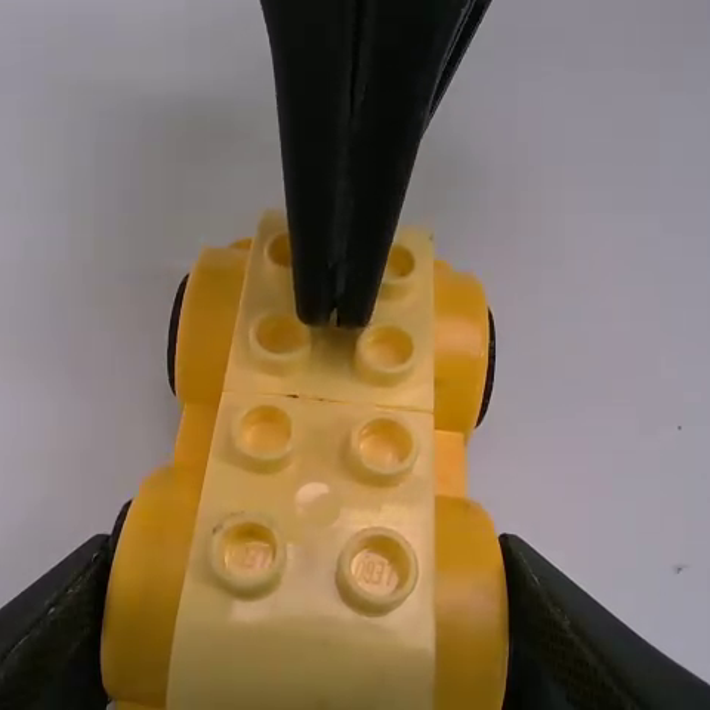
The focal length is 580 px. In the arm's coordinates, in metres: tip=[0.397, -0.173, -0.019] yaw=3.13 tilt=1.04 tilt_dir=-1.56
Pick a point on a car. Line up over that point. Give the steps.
Car: pixel (320, 488)
Where the gripper would land: (296, 570)
Gap right in the picture ≈ 0.004 m
Gap up in the picture ≈ 0.004 m
Picture right, in the arm's axes = (cos(yaw), sin(yaw)) = (cos(3.13), sin(3.13)) = (-1.000, 0.012)
Picture up, in the arm's axes = (-sin(yaw), cos(yaw)) = (-0.012, -1.000)
Move = gap right × picture right + gap up × picture up = 0.004 × (-1.000, 0.012) + 0.004 × (-0.012, -1.000) = (-0.004, -0.004) m
Target = tip + move = (0.397, -0.173) + (-0.004, -0.004) = (0.393, -0.177) m
Length of the move = √((-0.004)² + (-0.004)²) = 0.006 m
Lined up before the move (within 0.02 m)? 0.006 < 0.02, so yes
